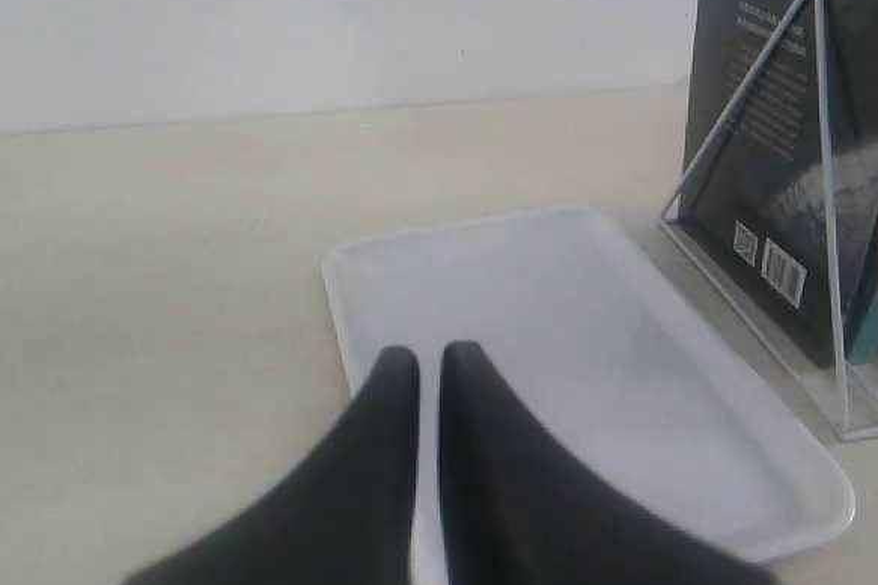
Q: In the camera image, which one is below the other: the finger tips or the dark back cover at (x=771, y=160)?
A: the finger tips
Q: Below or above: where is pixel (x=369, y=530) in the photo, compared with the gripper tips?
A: below
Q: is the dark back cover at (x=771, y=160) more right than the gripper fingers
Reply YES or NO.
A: YES
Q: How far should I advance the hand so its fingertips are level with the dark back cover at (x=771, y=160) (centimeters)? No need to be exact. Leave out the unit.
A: 27
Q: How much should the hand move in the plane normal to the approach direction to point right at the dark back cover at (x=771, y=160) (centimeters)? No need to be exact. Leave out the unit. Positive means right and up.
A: (17, -3)
